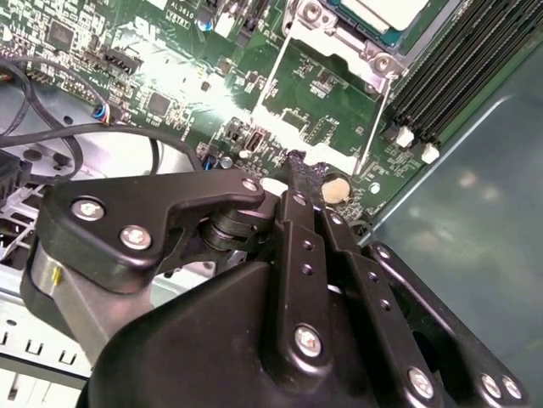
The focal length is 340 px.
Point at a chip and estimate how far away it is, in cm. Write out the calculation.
Location: (59, 36)
Edge pixels: (56, 48), (64, 26)
Size in pixels = sqrt((64 - 56)**2 + (48 - 26)**2) = 23 px
Actual size ~ 1.3 cm
Distance = focal length * actual size / size in pixels = 340 * 1.3 / 23 = 19.2 cm
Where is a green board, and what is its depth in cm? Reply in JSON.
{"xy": [209, 76], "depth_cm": 18.9}
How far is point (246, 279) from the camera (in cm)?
8.1
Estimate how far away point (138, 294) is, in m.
0.07
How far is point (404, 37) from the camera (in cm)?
17.5
